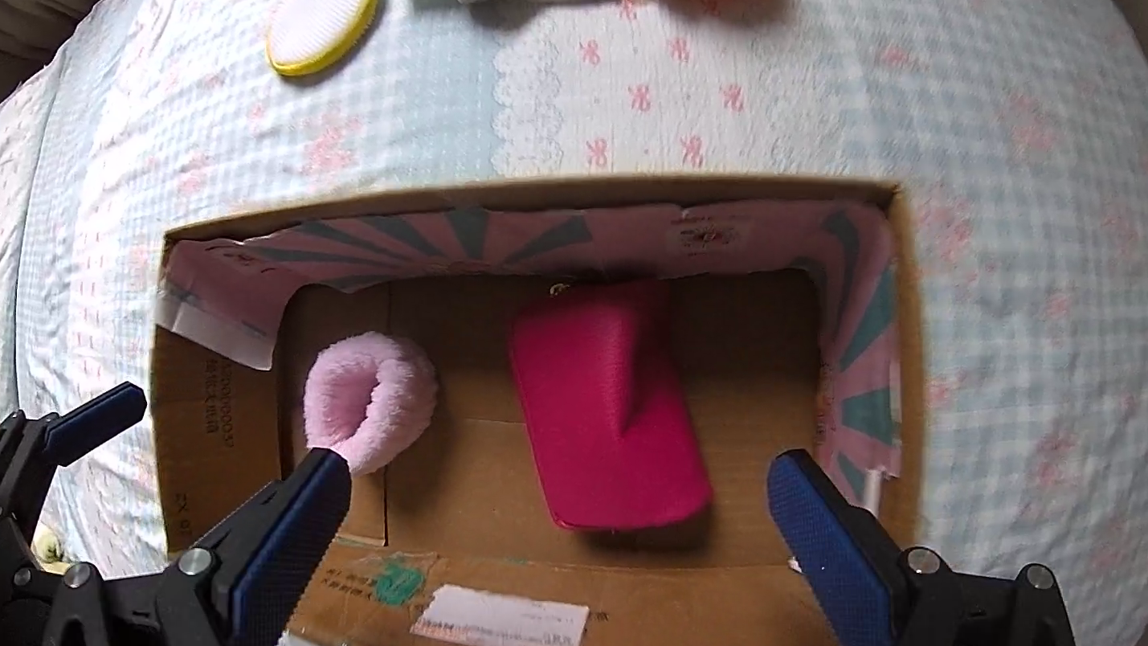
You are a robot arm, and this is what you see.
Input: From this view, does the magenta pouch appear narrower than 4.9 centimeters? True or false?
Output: False.
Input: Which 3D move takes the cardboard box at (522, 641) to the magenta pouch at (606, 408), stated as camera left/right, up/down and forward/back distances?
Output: 3.1 centimeters to the right, then 8.6 centimeters up, then 2.3 centimeters forward.
